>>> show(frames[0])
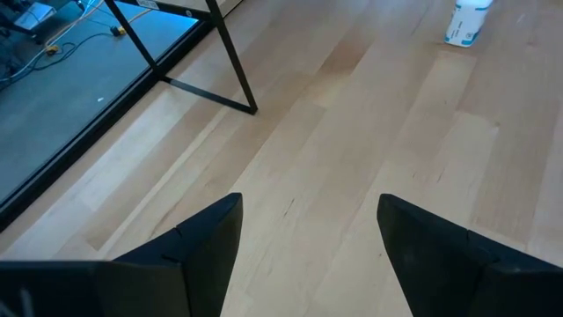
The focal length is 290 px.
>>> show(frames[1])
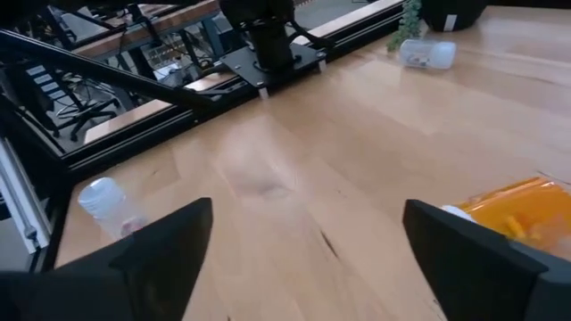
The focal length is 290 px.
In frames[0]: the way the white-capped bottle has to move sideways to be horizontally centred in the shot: left.
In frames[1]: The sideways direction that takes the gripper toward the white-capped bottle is left.
